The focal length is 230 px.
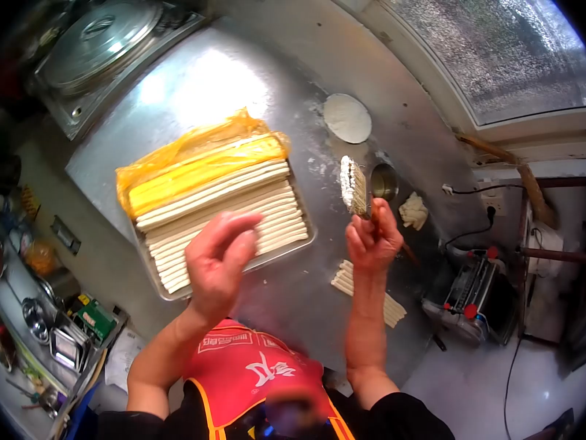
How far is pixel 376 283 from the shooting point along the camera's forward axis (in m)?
0.361

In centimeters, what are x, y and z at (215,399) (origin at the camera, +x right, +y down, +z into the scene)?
(-11.4, 26.0, 23.4)

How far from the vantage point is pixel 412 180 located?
84.0cm

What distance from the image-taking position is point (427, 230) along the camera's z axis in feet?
3.062

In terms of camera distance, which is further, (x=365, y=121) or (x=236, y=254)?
(x=365, y=121)

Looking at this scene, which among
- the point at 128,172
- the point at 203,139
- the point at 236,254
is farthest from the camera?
the point at 203,139

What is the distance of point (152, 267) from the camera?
0.513 meters

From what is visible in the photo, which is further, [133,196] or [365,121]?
[365,121]

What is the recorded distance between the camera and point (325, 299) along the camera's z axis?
71.2cm

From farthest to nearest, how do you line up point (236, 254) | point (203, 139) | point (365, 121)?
1. point (365, 121)
2. point (203, 139)
3. point (236, 254)

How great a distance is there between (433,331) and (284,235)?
1.016 meters

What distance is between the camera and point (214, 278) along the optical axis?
8.12 inches

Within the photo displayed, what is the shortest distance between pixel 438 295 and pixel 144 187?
1.284m

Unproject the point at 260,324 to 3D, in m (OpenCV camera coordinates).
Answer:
(-0.104, 0.331, 0.654)

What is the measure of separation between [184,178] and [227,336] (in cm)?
40.2

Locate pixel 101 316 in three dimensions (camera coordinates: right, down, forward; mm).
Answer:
(-1098, 538, 835)

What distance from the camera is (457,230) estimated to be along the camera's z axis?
2.697ft

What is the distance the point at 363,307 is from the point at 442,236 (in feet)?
2.680

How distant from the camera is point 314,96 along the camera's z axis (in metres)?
0.699

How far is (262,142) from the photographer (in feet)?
1.895

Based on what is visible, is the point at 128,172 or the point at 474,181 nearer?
the point at 128,172

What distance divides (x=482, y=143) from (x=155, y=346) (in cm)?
96.7

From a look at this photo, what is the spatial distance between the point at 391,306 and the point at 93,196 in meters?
1.145
